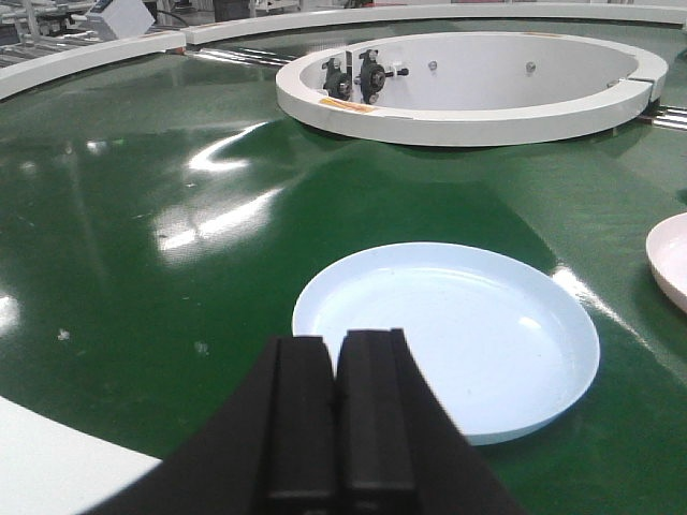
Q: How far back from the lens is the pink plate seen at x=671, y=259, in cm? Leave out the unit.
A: 40.3
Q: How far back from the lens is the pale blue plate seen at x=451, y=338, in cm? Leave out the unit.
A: 34.5
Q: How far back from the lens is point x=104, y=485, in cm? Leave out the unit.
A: 26.0
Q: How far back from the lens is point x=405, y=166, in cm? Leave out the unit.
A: 60.3
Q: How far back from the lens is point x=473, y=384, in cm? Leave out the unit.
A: 31.1
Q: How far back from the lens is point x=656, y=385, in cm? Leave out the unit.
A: 30.4
